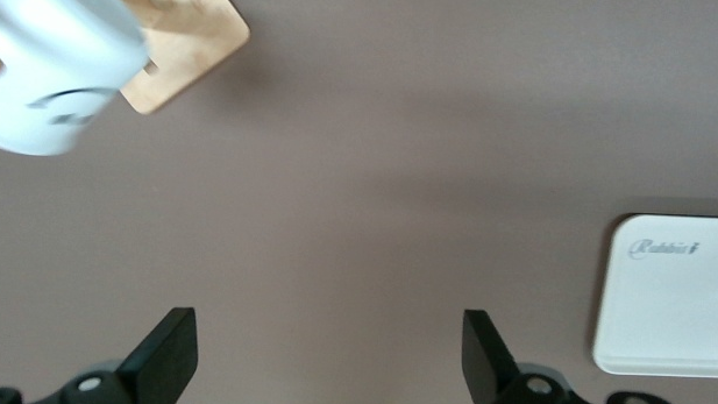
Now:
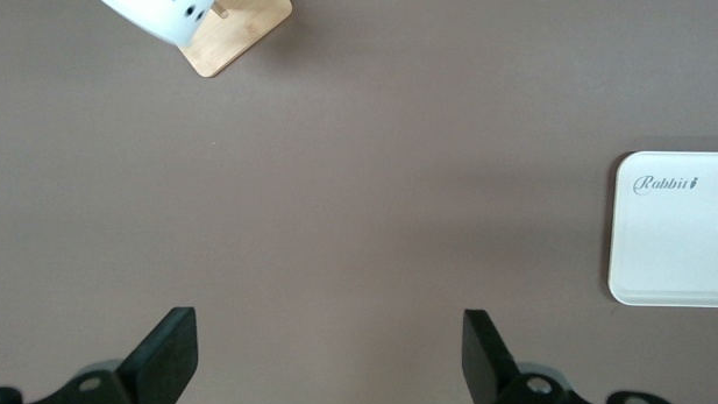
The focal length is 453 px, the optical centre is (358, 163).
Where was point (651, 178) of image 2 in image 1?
[649, 242]
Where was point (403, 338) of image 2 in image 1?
[369, 401]
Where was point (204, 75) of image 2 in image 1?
[141, 111]
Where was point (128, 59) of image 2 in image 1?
hidden
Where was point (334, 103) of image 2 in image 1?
[298, 147]
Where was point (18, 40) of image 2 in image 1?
out of view
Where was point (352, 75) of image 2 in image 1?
[320, 116]
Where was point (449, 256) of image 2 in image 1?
[424, 319]
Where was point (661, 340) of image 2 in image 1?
out of view
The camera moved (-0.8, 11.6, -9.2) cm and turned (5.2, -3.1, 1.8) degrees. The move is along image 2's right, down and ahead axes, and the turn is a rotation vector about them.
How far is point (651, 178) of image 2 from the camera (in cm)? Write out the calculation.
Same point in image 1: (649, 242)
Lens distortion: small
With the camera's turn undone = (649, 242) rotated by (-5.2, 3.1, -1.8) degrees = (694, 279)
Disparity in y = 279 - 178 = 101 px
Pixels from centre = 279 - 163 = 116 px
Depth = (focal length * move down - pixels from centre * move ahead) / disparity = (453 * 11.6 - 116 * (-9.2)) / 101 = (5254.8 - (-1067.2)) / 101 = 6322 / 101 = 62.6 cm
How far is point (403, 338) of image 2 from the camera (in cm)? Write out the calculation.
Same point in image 1: (369, 401)
Lens distortion: small
With the camera's turn undone = (369, 401) rotated by (-5.2, 3.1, -1.8) degrees = (403, 456)
Disparity in y = 456 - 338 = 118 px
Pixels from centre = 456 - 163 = 293 px
Depth = (focal length * move down - pixels from centre * move ahead) / disparity = (453 * 11.6 - 293 * (-9.2)) / 118 = (5254.8 - (-2695.6)) / 118 = 7950.4 / 118 = 67.4 cm
